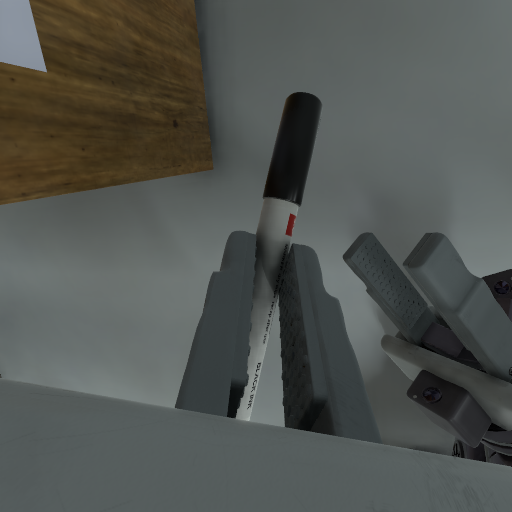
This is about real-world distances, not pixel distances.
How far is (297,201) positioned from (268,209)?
0.040 feet

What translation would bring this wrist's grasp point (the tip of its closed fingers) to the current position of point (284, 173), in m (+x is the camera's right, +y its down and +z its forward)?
(0.006, -0.026, -0.022)

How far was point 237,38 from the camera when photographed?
361 millimetres

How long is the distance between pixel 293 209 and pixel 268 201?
0.01 m

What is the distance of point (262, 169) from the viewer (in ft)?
1.31

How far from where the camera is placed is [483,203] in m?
0.34

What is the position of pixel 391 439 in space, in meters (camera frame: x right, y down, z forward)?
(0.203, 0.275, 0.469)

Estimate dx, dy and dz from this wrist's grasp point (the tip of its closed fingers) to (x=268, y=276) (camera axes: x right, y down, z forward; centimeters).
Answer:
(-0.1, 1.5, -2.2)

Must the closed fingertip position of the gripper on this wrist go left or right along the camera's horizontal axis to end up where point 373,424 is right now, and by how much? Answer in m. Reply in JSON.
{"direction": "right", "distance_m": 0.019}

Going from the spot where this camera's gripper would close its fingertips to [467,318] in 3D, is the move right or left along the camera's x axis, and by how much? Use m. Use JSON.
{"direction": "right", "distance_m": 0.096}

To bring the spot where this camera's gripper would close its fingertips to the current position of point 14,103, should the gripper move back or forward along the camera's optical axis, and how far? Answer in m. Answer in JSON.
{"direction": "forward", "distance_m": 0.025}

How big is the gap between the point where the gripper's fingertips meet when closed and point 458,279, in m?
0.09

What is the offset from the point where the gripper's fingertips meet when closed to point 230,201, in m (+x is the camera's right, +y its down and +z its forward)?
(-0.041, -0.068, 0.283)

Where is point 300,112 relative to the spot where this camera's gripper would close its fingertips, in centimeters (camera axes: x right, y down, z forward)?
(1.2, -5.0, -2.2)

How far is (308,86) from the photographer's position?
1.160 feet

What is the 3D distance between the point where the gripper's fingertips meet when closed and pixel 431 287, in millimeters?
79

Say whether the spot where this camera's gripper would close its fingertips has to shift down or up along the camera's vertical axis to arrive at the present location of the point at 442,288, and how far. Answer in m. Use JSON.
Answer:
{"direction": "down", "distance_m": 0.022}

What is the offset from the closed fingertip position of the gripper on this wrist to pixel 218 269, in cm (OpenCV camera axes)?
(-6.2, 2.7, 32.5)

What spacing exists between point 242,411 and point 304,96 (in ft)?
0.42

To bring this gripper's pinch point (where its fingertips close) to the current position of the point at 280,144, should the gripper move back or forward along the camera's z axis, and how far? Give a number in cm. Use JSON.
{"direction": "back", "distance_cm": 2.0}
